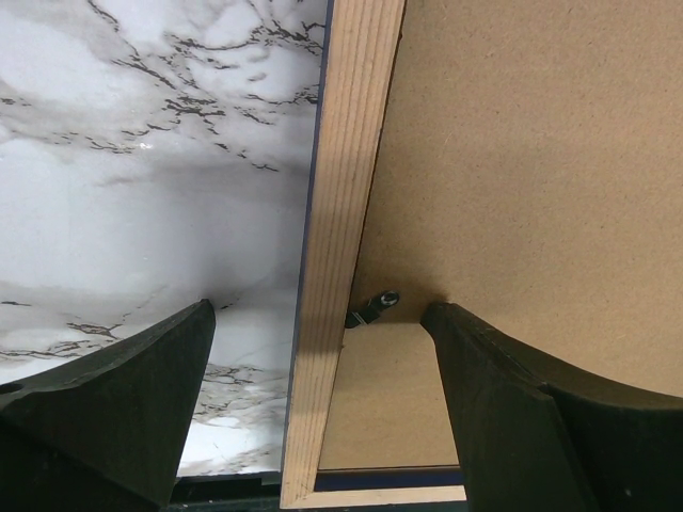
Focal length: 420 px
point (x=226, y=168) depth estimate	12 centimeters
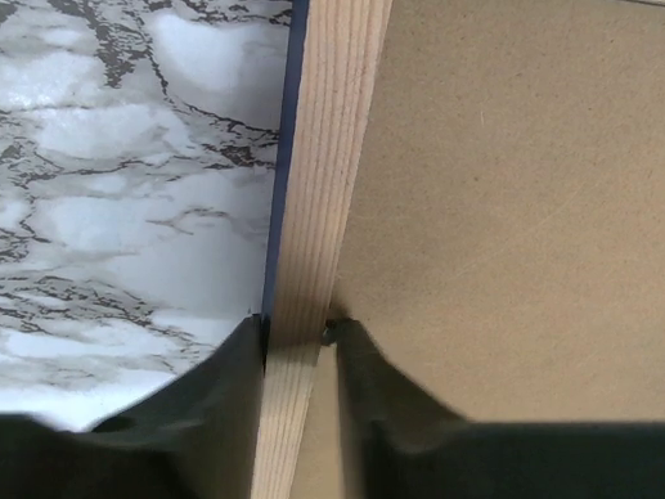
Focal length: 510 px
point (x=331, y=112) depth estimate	10 centimeters
